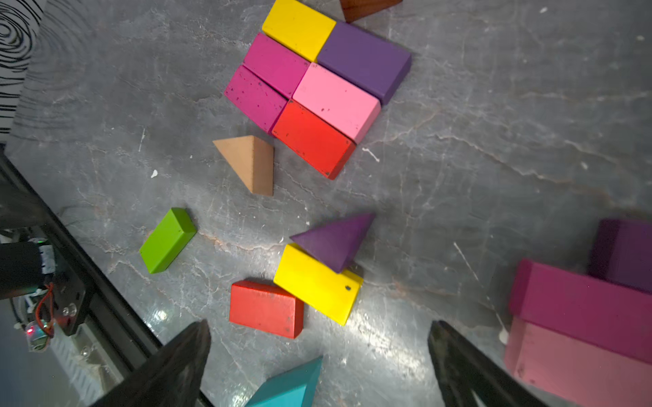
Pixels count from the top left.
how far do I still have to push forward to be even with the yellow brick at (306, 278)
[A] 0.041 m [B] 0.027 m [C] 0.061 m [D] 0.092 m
C
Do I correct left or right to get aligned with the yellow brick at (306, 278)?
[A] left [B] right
A
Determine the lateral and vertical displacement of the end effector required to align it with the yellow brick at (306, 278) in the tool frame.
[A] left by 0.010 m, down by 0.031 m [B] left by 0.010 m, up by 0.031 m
A
